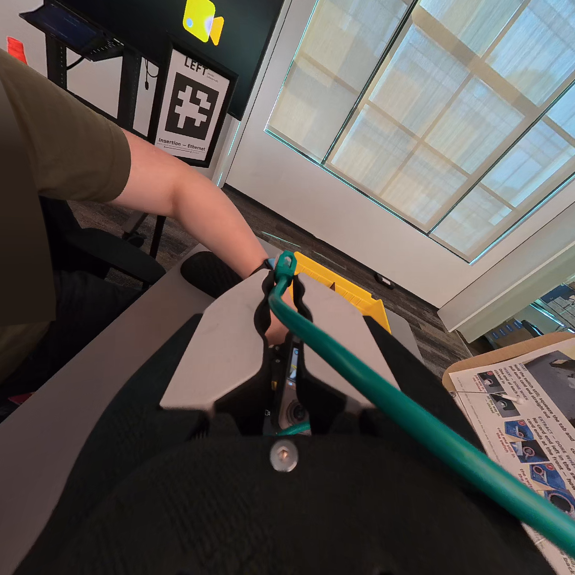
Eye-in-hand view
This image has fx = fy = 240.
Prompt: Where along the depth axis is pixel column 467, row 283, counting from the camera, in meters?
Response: About 3.197 m

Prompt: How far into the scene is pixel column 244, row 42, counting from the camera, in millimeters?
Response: About 1090 mm

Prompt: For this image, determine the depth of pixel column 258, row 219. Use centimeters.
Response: About 271.5 cm

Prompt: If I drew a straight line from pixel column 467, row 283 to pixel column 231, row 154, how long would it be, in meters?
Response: About 3.327 m

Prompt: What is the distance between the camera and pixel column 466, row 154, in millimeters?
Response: About 2500 mm

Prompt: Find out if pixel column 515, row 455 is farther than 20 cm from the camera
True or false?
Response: True

